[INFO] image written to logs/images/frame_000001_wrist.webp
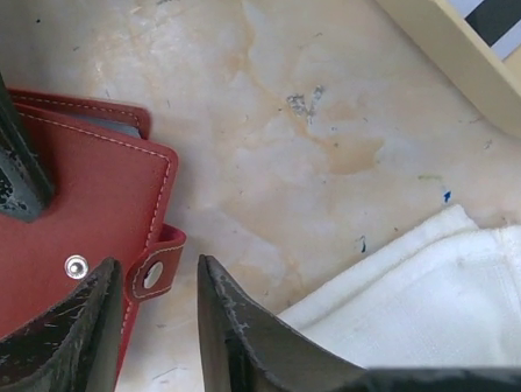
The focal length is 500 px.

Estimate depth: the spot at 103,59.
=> 17.5 centimeters
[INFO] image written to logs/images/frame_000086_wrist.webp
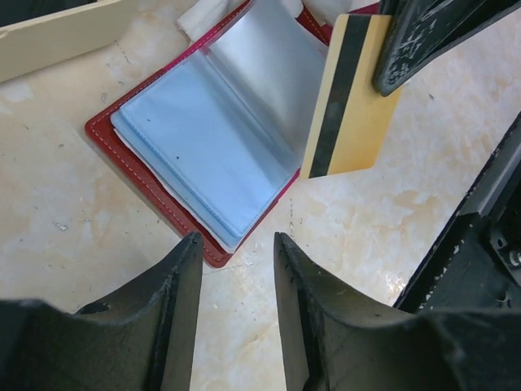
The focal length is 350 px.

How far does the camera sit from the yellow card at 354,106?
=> 18.1 centimeters
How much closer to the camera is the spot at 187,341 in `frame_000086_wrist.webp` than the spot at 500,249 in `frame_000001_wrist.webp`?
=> 8.8 centimeters
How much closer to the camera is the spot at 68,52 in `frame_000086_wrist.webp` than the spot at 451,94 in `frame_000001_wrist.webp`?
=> 2.6 centimeters
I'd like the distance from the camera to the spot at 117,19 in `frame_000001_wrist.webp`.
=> 17.2 centimeters
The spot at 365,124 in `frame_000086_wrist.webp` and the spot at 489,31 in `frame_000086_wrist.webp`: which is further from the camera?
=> The spot at 489,31 in `frame_000086_wrist.webp`
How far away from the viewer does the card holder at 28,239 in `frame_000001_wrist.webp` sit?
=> 17.2 centimeters
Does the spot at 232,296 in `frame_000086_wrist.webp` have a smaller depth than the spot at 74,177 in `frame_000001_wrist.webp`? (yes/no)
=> No
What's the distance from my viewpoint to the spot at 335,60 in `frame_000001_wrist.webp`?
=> 18.1 centimeters
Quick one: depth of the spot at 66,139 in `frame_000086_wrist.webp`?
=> 16.9 centimeters
